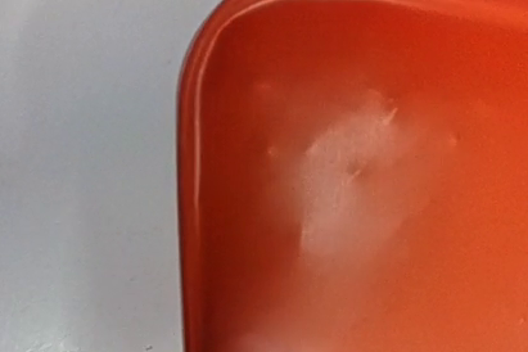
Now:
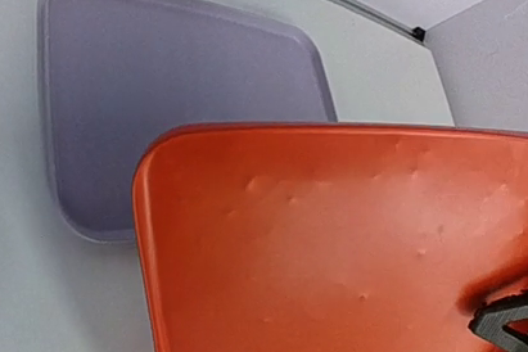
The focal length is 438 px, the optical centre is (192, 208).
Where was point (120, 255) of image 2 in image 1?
hidden
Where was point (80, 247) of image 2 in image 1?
hidden
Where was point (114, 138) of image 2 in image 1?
hidden
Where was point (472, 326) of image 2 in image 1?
moved
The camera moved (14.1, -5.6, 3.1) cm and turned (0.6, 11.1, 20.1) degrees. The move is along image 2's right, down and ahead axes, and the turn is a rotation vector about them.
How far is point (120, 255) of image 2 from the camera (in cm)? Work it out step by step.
In image 1: hidden, so can't triangulate
Estimated depth ≈ 30.0 cm
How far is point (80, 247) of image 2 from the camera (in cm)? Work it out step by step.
In image 1: hidden, so can't triangulate
Estimated depth ≈ 28.6 cm
